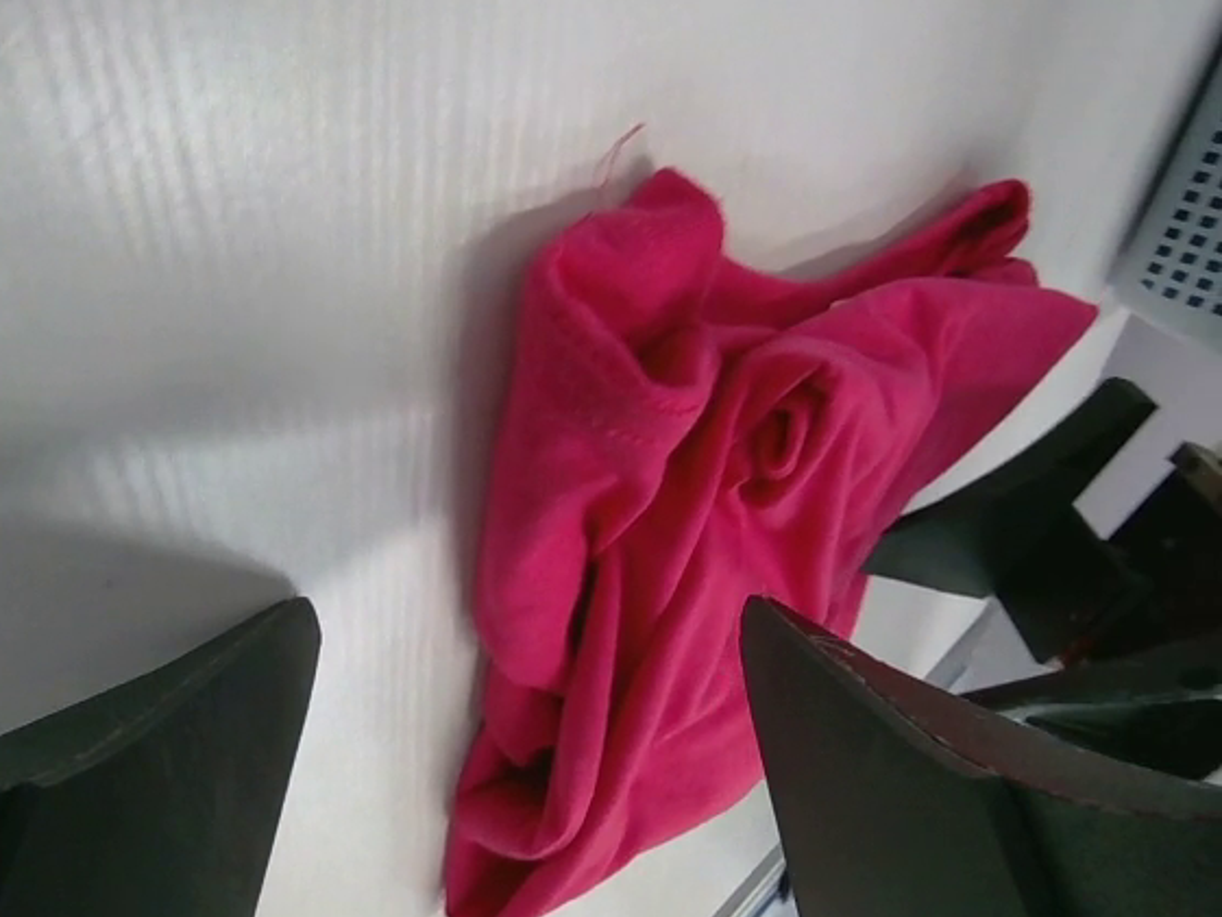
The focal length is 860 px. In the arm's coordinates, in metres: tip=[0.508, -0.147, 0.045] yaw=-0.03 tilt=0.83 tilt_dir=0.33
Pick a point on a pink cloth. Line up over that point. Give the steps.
Pink cloth: pixel (722, 425)
Where the gripper would land: (409, 565)
Offset right in the image ≈ 0.049 m
Offset up in the image ≈ 0.024 m
Image right, in the arm's axes = (cos(yaw), sin(yaw)) = (cos(-0.03), sin(-0.03)) = (1.000, -0.030)
Image up, in the arm's axes = (-sin(yaw), cos(yaw)) = (0.030, 1.000)
Move = offset right × image right + offset up × image up = 0.049 × (1.000, -0.030) + 0.024 × (0.030, 1.000) = (0.050, 0.023) m
Target = tip + move = (0.508, -0.147) + (0.050, 0.023) = (0.558, -0.124) m
Distance to move = √(0.050² + 0.023²) = 0.055 m
Lined up before moving (within 0.02 m)? 0.055 ≥ 0.02, so no
